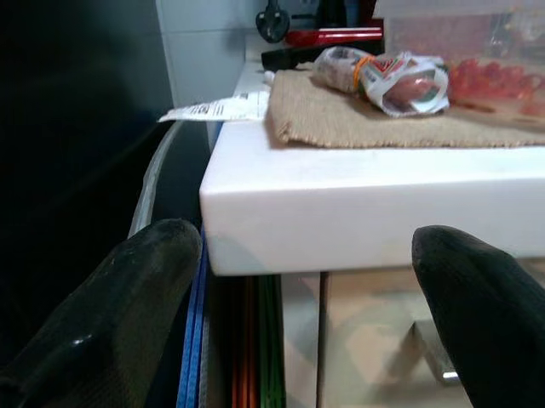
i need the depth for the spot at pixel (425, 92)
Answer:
179 millimetres
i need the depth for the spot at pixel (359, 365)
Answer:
185 millimetres
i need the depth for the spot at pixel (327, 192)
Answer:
124 millimetres
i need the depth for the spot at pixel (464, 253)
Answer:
77 millimetres
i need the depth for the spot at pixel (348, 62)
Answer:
232 millimetres
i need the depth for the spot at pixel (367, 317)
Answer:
168 millimetres
